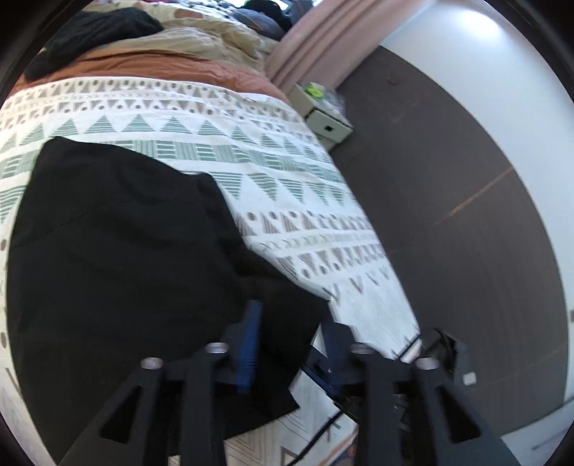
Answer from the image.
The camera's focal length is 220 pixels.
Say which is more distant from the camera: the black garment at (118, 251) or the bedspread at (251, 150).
That would be the bedspread.
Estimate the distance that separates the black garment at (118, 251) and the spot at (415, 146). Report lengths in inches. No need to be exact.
It's about 60 inches.
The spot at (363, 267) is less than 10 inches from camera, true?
No
